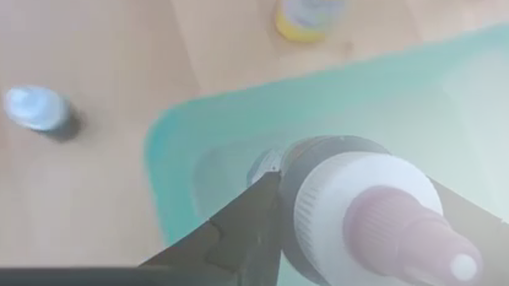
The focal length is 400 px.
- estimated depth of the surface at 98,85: 8.8 inches.
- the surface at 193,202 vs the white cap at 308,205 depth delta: 5.2 inches.
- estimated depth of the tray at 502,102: 9.6 inches.
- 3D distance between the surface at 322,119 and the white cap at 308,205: 6.0 inches.
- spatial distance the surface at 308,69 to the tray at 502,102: 5.2 inches.
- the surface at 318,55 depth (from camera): 9.4 inches.
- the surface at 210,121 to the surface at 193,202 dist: 1.7 inches.
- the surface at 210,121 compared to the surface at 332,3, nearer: The surface at 332,3.
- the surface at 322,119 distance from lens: 9.0 inches.
